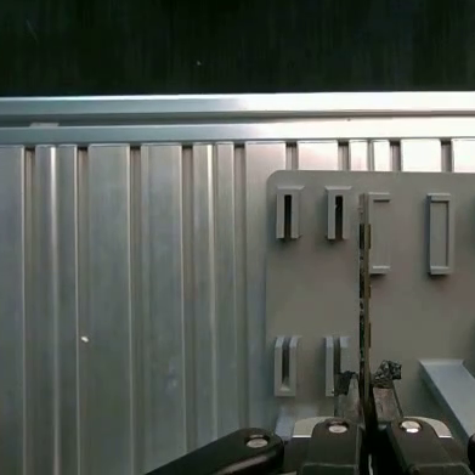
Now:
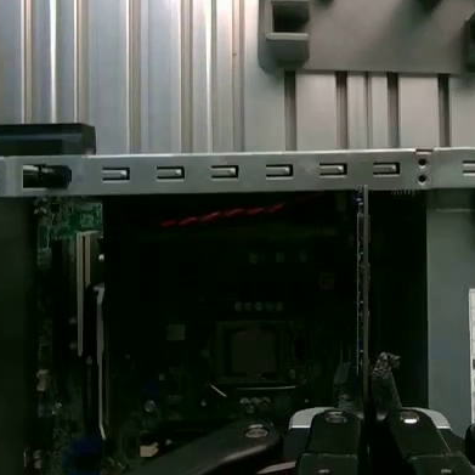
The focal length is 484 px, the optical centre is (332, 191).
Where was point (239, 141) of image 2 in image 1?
out of view
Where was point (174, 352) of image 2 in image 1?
out of view
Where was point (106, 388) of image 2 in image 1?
out of view
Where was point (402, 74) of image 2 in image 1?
hidden
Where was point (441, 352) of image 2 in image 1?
out of view
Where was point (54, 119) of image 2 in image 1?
out of view
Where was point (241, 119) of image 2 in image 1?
out of view
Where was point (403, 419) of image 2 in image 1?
on the gripper
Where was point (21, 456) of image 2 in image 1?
out of view
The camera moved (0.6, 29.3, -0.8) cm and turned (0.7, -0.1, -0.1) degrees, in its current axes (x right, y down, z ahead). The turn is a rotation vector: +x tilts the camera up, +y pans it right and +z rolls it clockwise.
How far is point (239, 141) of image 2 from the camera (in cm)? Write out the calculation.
In image 1: out of view, so can't triangulate
Estimated depth ≈ 36.8 cm
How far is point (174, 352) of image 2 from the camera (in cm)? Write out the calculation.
In image 1: out of view, so can't triangulate
Estimated depth ≈ 34.9 cm
